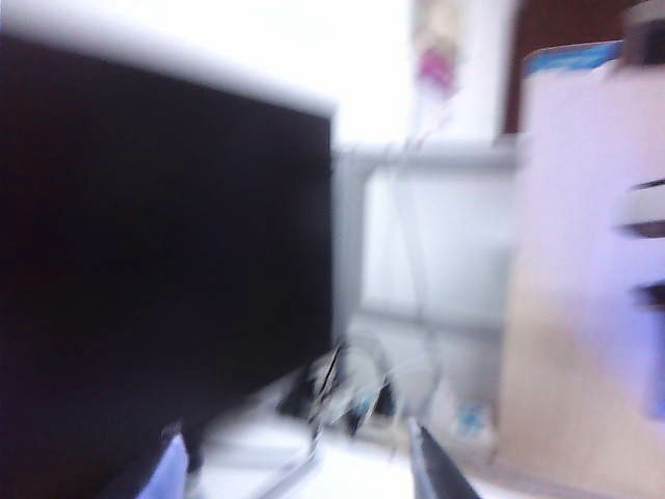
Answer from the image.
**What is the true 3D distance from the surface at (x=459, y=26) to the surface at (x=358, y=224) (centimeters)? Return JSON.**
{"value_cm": 72.6}

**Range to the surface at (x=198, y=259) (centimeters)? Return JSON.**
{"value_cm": 41.6}

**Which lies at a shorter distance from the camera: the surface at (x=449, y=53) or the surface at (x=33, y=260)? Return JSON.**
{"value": "surface at (x=33, y=260)"}

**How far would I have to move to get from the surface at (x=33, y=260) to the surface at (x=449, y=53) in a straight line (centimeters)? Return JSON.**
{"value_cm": 114.8}

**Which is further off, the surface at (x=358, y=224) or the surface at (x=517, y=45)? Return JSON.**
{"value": "surface at (x=517, y=45)"}

